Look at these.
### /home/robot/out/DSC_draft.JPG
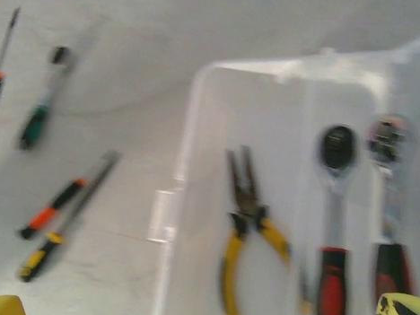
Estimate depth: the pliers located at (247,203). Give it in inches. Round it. approx. 13 inches
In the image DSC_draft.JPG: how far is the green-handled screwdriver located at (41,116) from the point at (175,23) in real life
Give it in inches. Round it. approx. 8 inches
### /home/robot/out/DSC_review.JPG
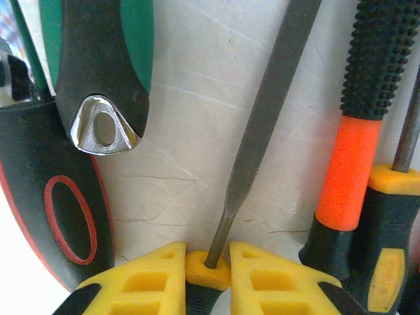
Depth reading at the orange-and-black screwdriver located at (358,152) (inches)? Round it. approx. 3 inches
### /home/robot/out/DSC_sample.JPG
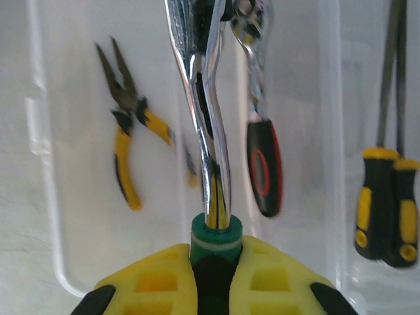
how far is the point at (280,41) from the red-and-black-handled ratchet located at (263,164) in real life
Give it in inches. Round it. approx. 6 inches
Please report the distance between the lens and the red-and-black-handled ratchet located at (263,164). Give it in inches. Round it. approx. 6 inches
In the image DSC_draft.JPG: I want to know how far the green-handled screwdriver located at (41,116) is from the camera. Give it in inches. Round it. approx. 17 inches
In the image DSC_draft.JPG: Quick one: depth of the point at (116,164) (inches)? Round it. approx. 16 inches
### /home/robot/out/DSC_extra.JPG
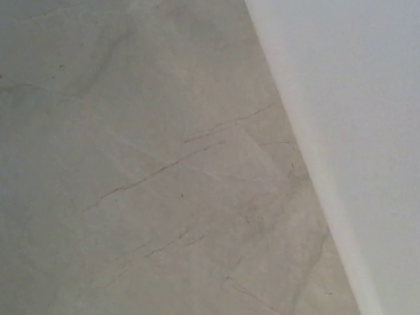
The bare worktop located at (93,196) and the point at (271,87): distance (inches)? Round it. approx. 4 inches
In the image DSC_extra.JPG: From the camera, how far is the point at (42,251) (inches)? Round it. approx. 7 inches
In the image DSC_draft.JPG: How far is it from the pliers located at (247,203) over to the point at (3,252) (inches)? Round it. approx. 12 inches
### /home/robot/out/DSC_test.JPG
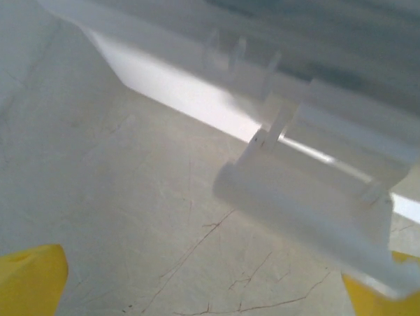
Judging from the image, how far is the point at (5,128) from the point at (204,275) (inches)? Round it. approx. 6 inches
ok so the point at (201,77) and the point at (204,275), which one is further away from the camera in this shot the point at (204,275)
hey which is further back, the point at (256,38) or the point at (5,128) the point at (5,128)
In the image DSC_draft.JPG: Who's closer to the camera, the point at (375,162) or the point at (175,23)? the point at (375,162)
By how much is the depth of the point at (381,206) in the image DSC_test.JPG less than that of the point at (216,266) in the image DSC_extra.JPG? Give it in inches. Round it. 5 inches
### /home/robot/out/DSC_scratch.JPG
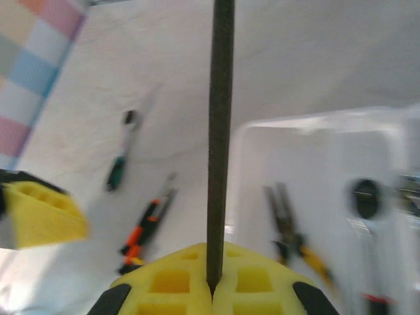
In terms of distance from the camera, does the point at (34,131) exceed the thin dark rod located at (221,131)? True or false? true
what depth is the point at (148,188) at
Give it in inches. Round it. approx. 16 inches
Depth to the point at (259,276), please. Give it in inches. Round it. approx. 3 inches
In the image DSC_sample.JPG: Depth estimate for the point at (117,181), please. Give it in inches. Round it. approx. 10 inches
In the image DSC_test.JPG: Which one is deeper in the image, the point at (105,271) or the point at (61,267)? the point at (105,271)
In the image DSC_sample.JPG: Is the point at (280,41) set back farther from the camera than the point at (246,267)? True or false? true
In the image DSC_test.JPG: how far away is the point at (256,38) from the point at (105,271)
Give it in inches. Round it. approx. 5 inches
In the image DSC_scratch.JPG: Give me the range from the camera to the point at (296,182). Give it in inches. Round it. approx. 12 inches
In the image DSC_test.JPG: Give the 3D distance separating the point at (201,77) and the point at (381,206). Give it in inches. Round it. approx. 3 inches
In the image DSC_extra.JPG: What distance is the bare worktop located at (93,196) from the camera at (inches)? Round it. approx. 8 inches
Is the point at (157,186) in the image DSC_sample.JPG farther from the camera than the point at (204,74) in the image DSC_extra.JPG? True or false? true
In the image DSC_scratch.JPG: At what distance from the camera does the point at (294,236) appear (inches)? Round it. approx. 11 inches
